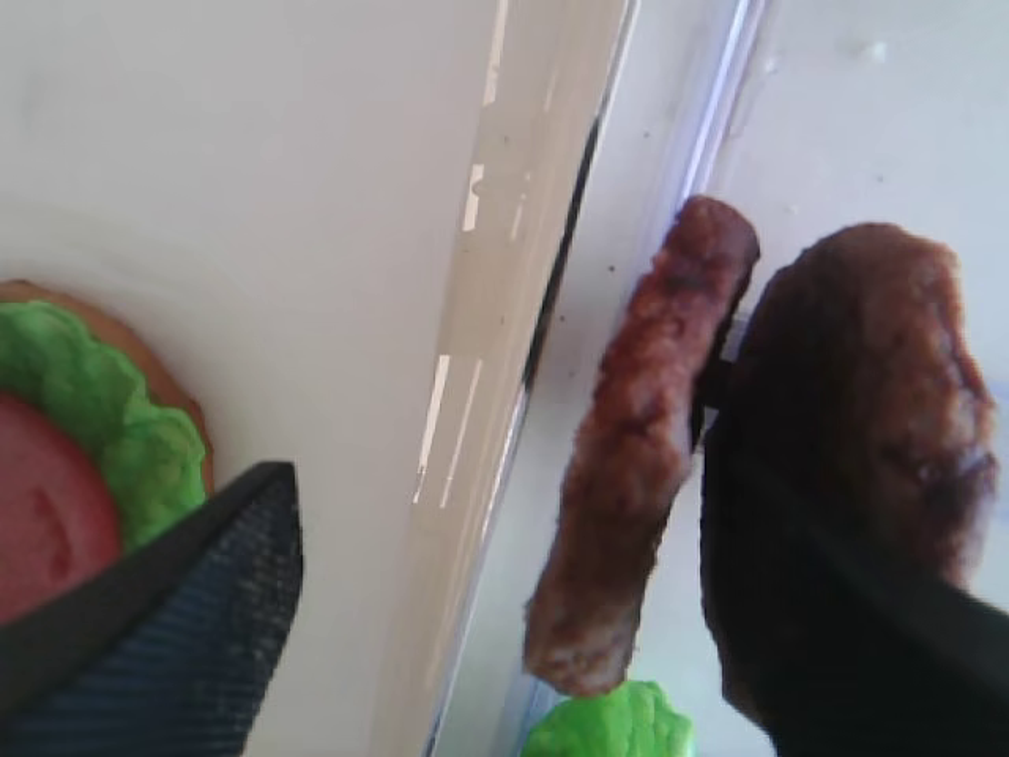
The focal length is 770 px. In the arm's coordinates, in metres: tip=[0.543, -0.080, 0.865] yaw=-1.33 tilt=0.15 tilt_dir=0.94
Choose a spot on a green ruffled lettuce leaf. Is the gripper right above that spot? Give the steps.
Green ruffled lettuce leaf: at (632, 721)
Where the gripper would land: (533, 374)
Gap right in the image ≈ 0.027 m
Gap up in the image ≈ -0.083 m
Image right, in the arm's axes = (cos(yaw), sin(yaw)) = (cos(-1.33), sin(-1.33)) = (0.238, -0.971)
Image up, in the arm's axes = (-sin(yaw), cos(yaw)) = (0.971, 0.238)
Move = gap right * image right + gap up * image up = 0.027 * (0.238, -0.971) + (-0.083) * (0.971, 0.238) = (-0.074, -0.046) m
Target = tip + move = (0.543, -0.080) + (-0.074, -0.046) = (0.469, -0.126) m
Distance to move = sqrt((-0.074)^2 + (-0.046)^2) = 0.087 m
Lined up (within 0.02 m)? 0.087 >= 0.02, so no
